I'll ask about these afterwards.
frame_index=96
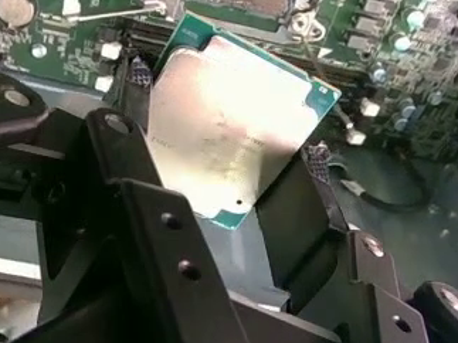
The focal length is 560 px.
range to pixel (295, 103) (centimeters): 15
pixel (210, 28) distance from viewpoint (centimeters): 14
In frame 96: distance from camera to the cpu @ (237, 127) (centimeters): 15
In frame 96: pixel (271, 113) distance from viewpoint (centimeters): 15
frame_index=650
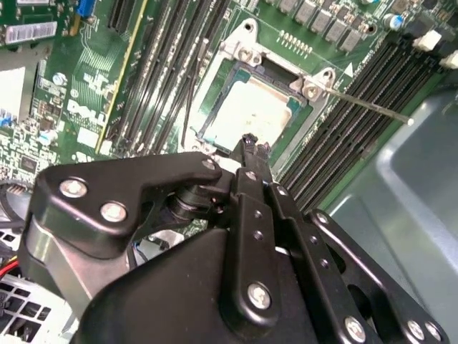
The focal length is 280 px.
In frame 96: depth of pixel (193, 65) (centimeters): 14
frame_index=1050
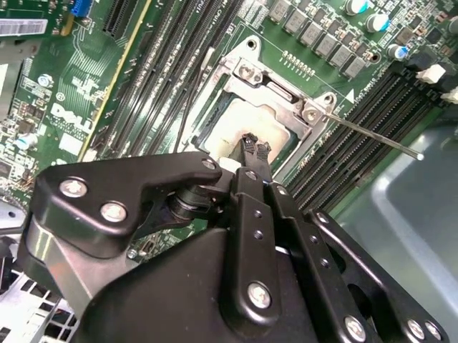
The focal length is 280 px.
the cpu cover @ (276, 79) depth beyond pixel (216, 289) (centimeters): 9
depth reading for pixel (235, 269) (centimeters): 7
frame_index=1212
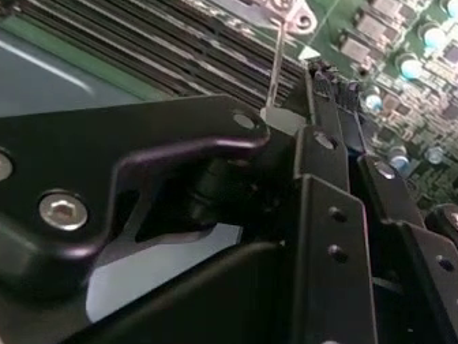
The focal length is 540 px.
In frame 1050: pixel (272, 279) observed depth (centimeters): 7
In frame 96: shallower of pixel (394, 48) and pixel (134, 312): pixel (134, 312)
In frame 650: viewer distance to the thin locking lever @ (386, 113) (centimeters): 12
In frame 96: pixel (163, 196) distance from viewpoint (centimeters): 9
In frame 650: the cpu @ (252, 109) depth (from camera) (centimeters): 18
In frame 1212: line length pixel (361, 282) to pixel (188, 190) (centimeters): 4
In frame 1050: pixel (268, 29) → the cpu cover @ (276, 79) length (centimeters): 3
